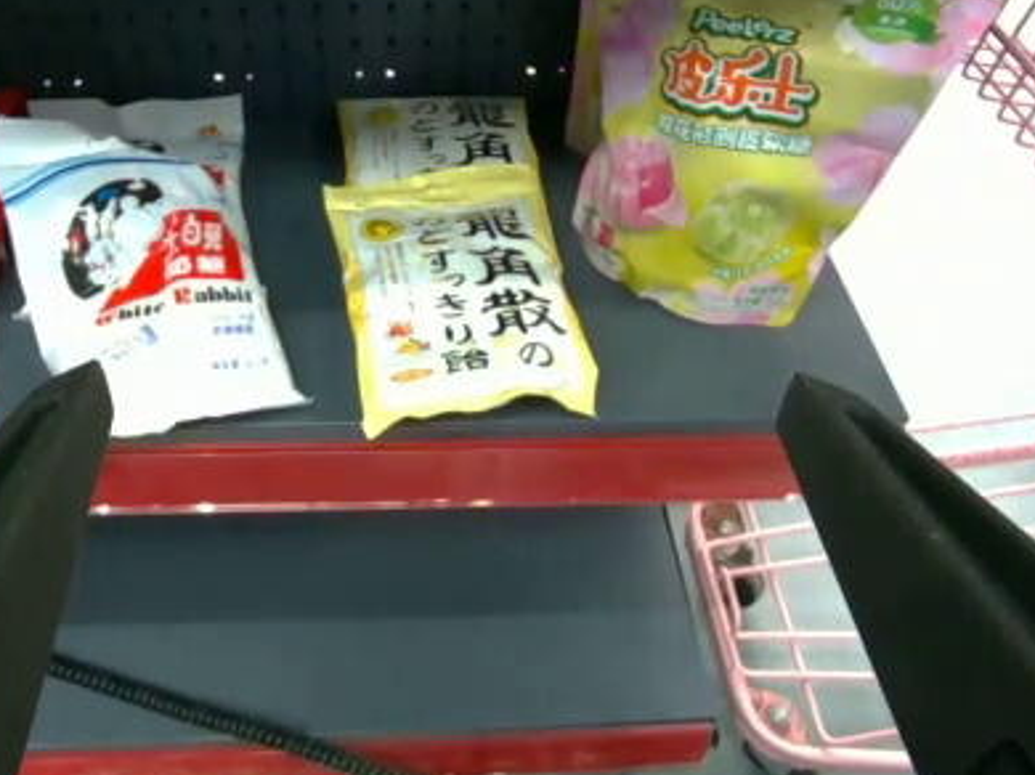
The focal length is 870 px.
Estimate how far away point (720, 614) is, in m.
0.776
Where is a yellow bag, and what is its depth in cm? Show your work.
Pixel: (468, 330)
Edge pixels: (351, 320), (561, 285)
Apparent size = √((561 - 351)² + (320 - 285)²) = 213 px
True size ≈ 11.9 cm
Depth = focal length × true size / apparent size = 870 × 11.9 / 213 = 48.6 cm
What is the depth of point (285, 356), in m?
0.480
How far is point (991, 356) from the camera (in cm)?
114.4
